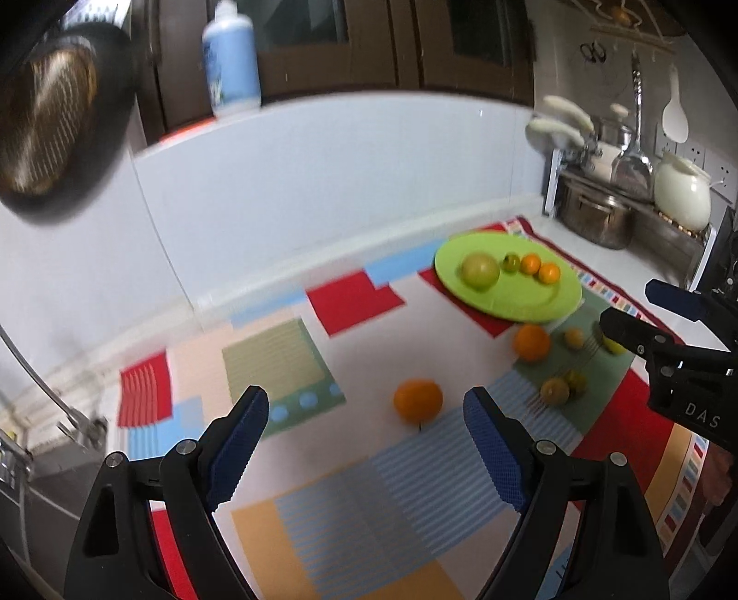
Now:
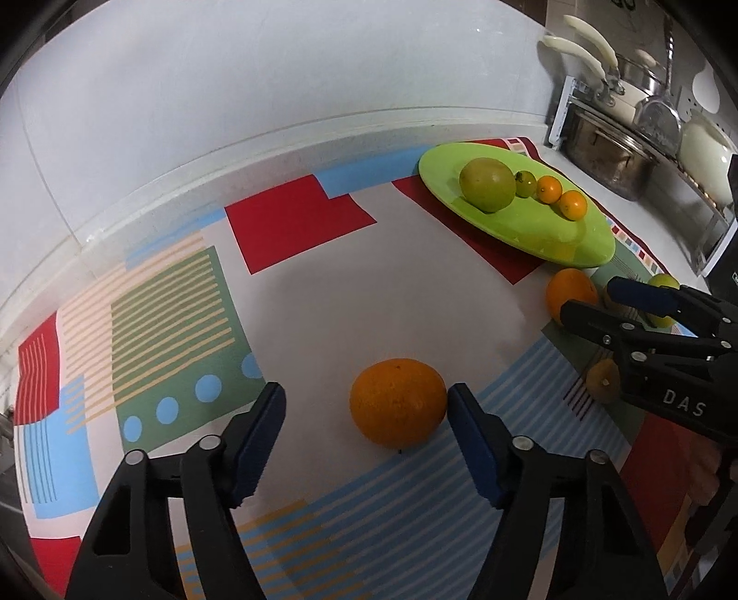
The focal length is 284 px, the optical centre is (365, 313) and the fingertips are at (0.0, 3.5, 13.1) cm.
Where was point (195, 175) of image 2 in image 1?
[283, 266]
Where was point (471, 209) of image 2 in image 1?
[467, 290]
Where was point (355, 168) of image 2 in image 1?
[392, 262]
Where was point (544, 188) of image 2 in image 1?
[526, 264]
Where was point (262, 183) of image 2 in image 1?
[329, 275]
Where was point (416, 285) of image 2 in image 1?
[431, 343]
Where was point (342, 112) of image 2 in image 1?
[381, 221]
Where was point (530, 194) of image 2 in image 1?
[515, 269]
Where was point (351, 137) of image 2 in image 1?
[388, 240]
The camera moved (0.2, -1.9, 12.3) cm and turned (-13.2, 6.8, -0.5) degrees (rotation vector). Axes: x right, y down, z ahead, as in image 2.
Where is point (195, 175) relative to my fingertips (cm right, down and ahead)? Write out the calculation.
Same point in image 1: (283, 266)
Lens distortion: too large to triangulate
Depth by eye: about 19.0 cm
Right of the camera: about -14.6 cm
Down from the camera: about -11.9 cm
From the fingertips = (right, down, depth) - fingertips = (-14.6, -11.9, 19.0) - (0.0, 3.5, 13.1) = (-14.6, -15.4, 5.9) cm
Between the fingers? no
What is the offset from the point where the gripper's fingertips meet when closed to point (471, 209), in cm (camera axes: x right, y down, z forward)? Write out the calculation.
Same point in image 1: (467, 290)
Lens distortion: too large to triangulate
Depth by eye: about 20.5 cm
Right of the camera: about 8.4 cm
Down from the camera: about -8.3 cm
From the fingertips = (right, down, depth) - fingertips = (8.4, -8.3, 20.5) - (0.0, 3.5, 13.1) = (8.4, -11.8, 7.4) cm
Between the fingers? no
